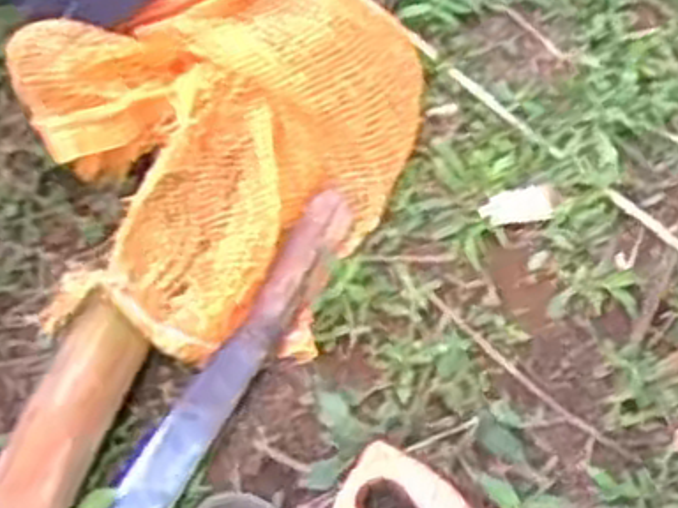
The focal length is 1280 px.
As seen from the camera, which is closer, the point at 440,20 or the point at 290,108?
the point at 290,108

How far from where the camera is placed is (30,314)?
3.211 ft

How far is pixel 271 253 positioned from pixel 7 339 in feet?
0.687

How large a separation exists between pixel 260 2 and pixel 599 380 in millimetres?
398

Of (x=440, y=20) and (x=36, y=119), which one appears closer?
(x=36, y=119)

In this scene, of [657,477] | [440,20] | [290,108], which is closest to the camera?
[657,477]

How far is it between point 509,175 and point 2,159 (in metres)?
0.423

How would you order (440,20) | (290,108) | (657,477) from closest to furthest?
(657,477), (290,108), (440,20)

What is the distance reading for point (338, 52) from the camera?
1028 millimetres

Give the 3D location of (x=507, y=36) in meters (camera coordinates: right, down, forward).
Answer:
(0.152, -0.197, 1.161)

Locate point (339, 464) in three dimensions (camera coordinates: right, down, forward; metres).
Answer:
(0.001, 0.155, 0.936)

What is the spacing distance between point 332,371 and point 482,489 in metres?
0.146

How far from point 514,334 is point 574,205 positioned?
12.4 centimetres

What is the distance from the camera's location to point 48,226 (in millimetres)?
1044

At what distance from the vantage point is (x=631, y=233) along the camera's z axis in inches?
40.36

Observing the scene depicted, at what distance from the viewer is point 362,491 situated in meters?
0.881

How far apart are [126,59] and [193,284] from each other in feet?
0.610

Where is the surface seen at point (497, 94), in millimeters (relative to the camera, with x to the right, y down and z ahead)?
(136, -137, 1105)

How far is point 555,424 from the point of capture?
3.072ft

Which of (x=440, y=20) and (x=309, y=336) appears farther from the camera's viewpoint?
(x=440, y=20)

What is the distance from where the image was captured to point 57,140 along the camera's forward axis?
970 millimetres

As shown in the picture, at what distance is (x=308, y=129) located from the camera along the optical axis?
1.025m

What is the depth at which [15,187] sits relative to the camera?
105.6 centimetres
